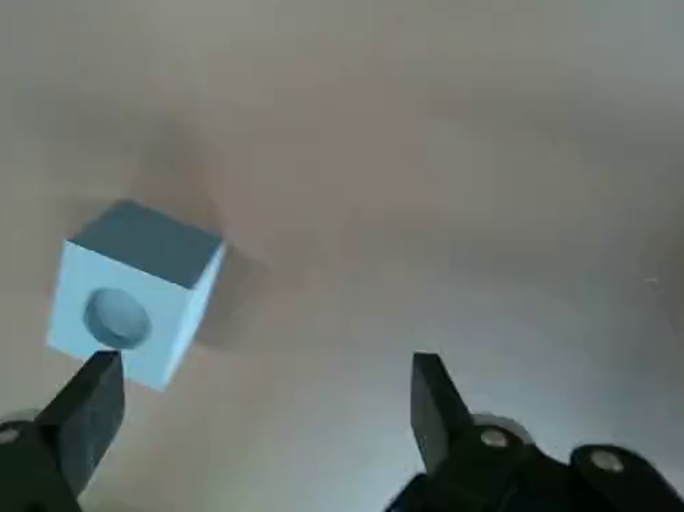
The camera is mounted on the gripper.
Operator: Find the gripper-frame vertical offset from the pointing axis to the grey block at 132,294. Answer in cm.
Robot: down 4.2 cm
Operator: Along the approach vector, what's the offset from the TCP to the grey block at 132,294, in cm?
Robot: 19.1 cm
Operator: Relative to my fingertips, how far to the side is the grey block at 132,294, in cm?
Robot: left 10.5 cm
